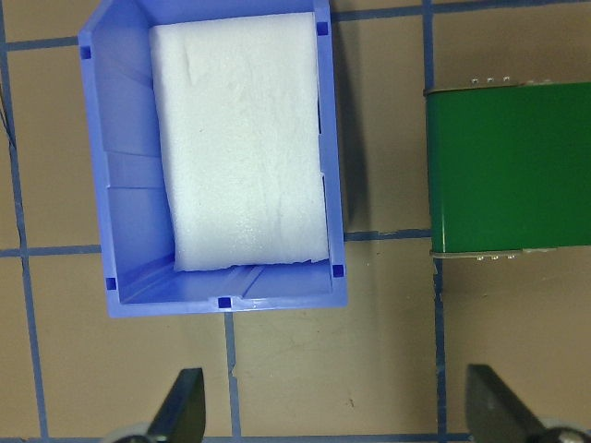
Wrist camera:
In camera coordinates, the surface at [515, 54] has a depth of 45.0 cm.
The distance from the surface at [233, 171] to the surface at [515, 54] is 32.2 cm.
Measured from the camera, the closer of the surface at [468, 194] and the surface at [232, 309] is the surface at [232, 309].
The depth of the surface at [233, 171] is 44.7 cm.
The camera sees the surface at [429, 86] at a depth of 45.7 cm.
